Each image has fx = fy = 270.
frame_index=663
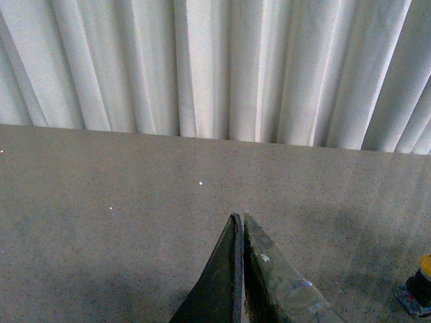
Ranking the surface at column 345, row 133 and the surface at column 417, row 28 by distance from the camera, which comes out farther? surface at column 345, row 133
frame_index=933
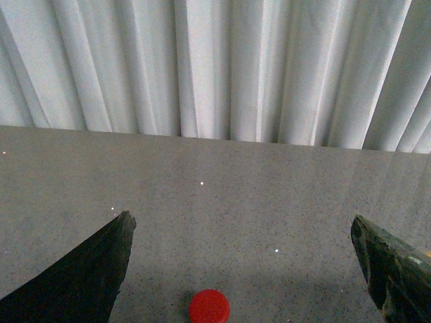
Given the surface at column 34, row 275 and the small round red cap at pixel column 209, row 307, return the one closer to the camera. small round red cap at pixel column 209, row 307
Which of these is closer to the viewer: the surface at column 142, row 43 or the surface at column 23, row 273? surface at column 23, row 273
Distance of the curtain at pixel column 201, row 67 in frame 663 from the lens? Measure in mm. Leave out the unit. 605
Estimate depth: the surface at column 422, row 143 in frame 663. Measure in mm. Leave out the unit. 646
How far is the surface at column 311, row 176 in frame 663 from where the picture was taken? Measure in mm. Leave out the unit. 567
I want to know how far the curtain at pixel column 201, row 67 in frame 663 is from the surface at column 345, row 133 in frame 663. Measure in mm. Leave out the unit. 376
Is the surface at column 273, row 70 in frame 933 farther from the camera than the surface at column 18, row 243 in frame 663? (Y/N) Y.
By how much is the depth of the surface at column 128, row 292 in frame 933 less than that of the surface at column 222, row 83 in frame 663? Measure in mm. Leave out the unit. 307
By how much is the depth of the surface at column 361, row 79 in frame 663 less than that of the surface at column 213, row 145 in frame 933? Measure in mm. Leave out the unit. 129
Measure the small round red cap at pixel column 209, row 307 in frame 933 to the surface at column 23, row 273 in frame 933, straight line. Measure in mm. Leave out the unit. 280
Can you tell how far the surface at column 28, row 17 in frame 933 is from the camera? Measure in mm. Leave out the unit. 588
